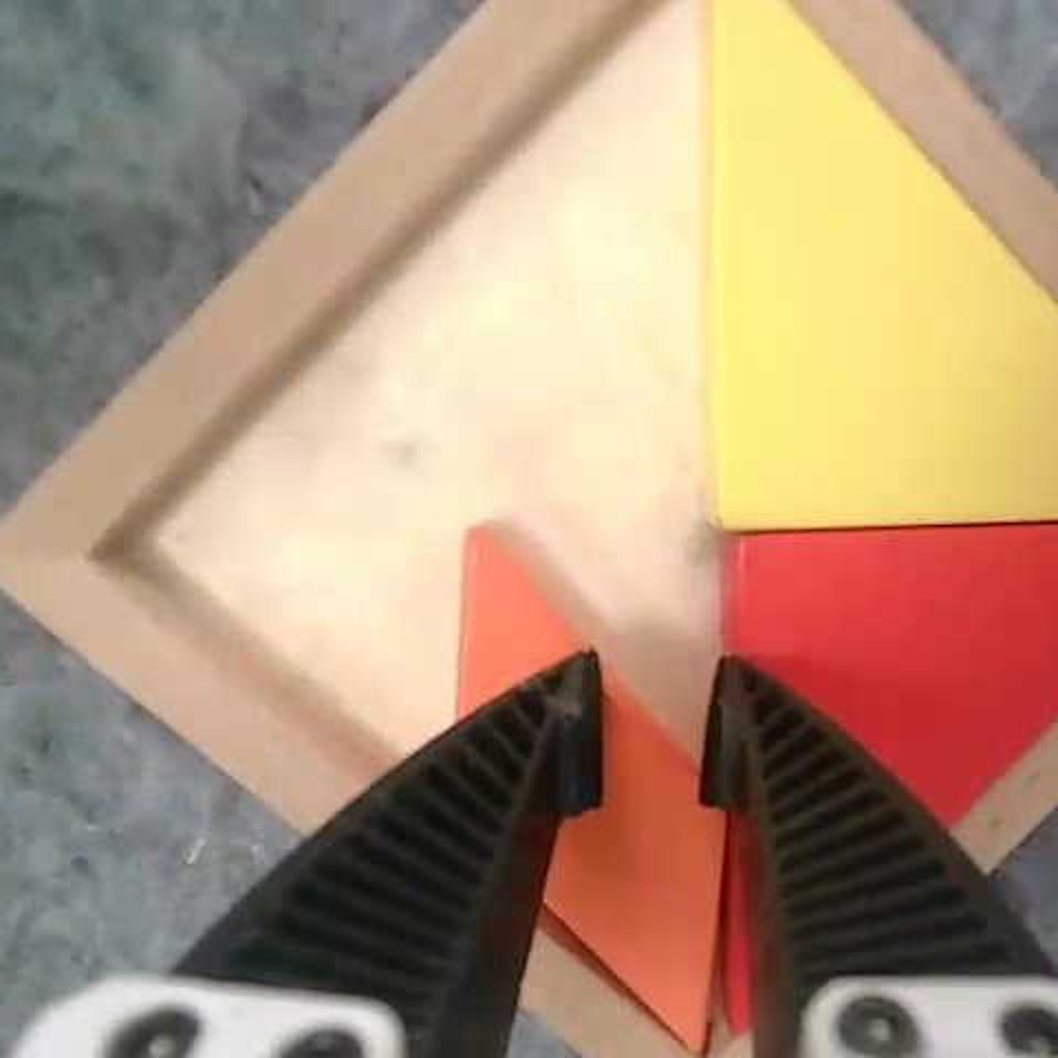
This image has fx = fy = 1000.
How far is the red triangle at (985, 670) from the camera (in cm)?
13.6
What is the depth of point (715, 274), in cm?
12.4
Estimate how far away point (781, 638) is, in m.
0.129
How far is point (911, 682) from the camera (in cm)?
13.1
